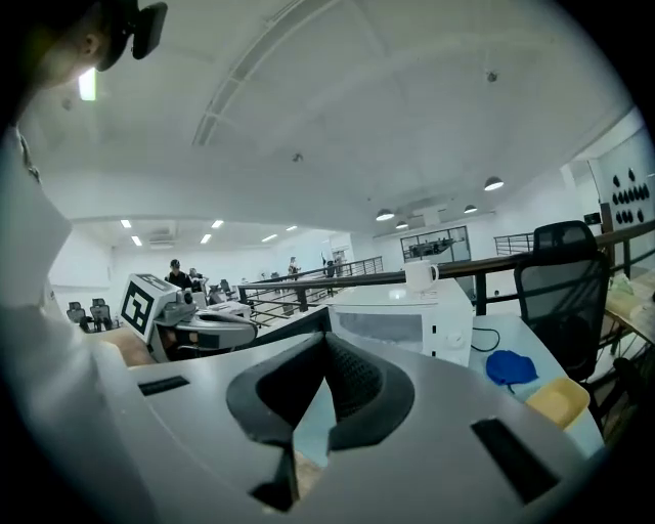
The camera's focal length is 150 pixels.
<question>Estimate the distance between the camera and pixel [367, 134].</question>
<answer>2.36 metres.</answer>
<question>Give a pixel on a white mug, and its distance along the optical axis in m.</question>
<answer>[420, 274], 0.44 metres</answer>
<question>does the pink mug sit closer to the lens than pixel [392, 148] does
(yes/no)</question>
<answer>The camera can't see the pink mug from here.</answer>
<question>Distance of pixel [352, 134] from the lens?</question>
<answer>2.36 metres.</answer>
